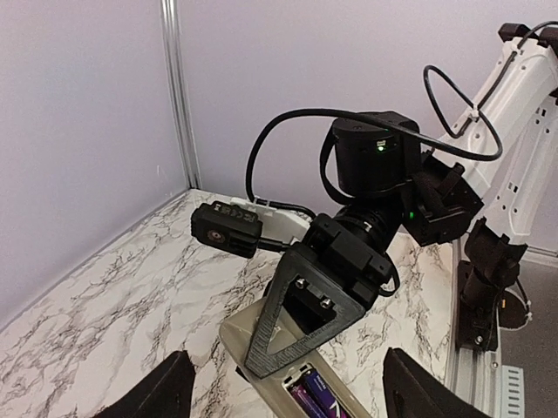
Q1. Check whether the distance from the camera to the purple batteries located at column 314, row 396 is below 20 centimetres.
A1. Yes.

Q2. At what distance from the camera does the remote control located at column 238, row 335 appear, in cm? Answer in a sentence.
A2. From the viewpoint of this photo, the remote control located at column 238, row 335 is 17.5 centimetres away.

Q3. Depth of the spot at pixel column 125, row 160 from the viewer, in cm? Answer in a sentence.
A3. The camera is separated from the spot at pixel column 125, row 160 by 64.9 centimetres.

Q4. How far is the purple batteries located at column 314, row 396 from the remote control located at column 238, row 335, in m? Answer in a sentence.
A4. The distance separating the purple batteries located at column 314, row 396 and the remote control located at column 238, row 335 is roughly 0.062 metres.

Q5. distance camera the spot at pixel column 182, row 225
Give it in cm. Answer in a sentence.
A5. Looking through the camera, the spot at pixel column 182, row 225 is about 66.3 centimetres away.

